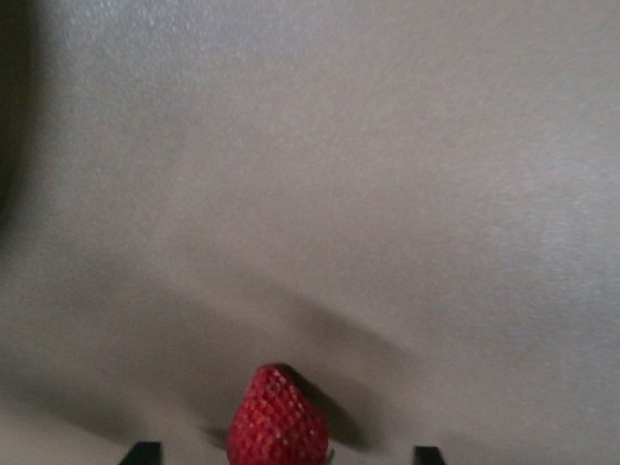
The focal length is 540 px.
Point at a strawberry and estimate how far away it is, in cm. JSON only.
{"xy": [277, 432], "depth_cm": 14.9}
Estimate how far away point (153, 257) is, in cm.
15.6
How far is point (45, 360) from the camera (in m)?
0.17
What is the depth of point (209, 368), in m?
0.17
